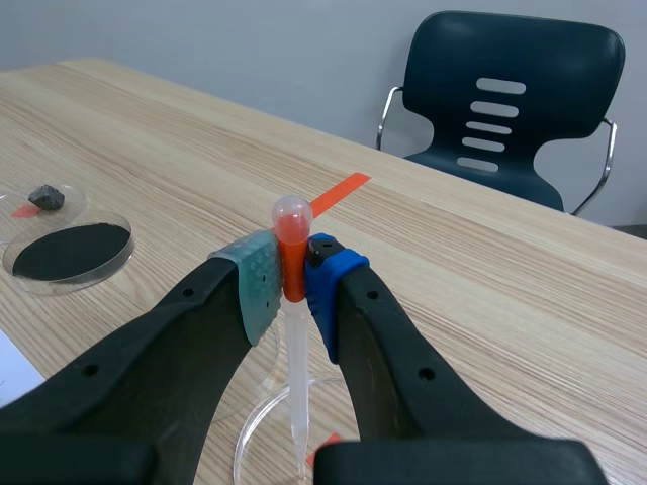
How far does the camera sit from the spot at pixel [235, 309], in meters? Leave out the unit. 0.096
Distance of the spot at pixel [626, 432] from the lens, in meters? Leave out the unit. 0.214
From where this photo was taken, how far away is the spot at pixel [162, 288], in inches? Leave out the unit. 11.3
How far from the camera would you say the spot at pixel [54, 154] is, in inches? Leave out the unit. 17.5
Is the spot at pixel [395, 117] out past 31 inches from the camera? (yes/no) Yes
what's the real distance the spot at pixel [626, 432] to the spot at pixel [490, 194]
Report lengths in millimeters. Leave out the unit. 247
